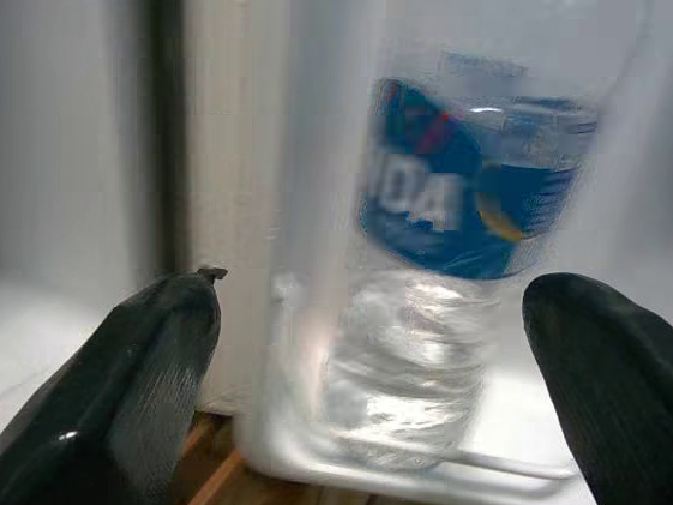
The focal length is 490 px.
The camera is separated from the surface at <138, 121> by 19.8 cm.
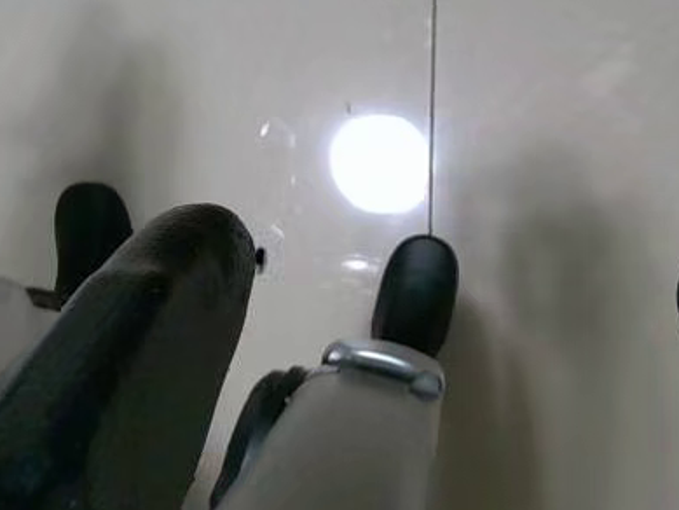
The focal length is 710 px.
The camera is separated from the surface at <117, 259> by 8.2 cm.
